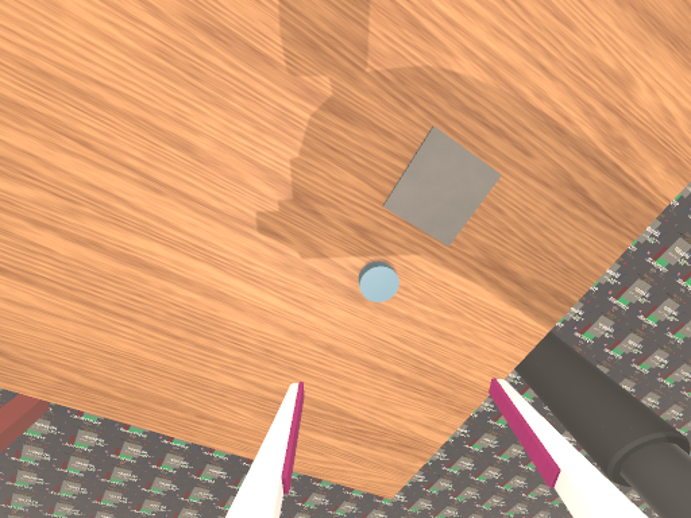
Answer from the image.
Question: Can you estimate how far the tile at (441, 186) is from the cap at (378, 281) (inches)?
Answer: about 3.3 inches

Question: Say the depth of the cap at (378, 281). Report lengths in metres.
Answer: about 0.204 metres

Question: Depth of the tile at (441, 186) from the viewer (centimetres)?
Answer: about 19.0 centimetres

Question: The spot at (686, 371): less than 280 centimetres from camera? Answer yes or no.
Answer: yes

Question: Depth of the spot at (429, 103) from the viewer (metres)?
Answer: about 0.173 metres

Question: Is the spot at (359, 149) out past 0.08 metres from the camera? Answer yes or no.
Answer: yes

